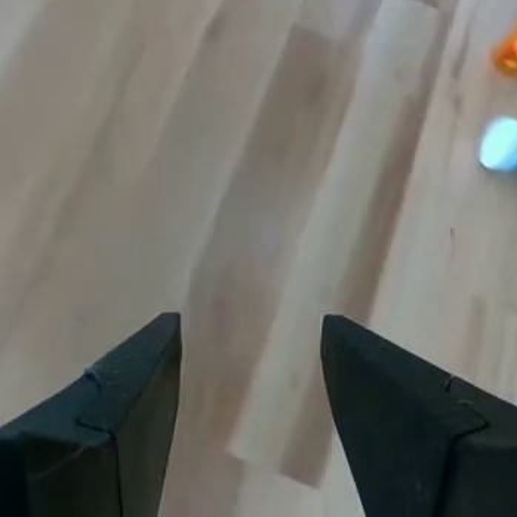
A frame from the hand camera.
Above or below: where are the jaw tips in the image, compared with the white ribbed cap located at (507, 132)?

below

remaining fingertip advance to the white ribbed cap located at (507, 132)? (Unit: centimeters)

15.8 centimeters

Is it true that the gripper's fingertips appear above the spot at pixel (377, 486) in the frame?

yes

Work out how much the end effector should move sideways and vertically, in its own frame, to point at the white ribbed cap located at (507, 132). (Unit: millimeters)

140 millimeters to the right and 31 millimeters up

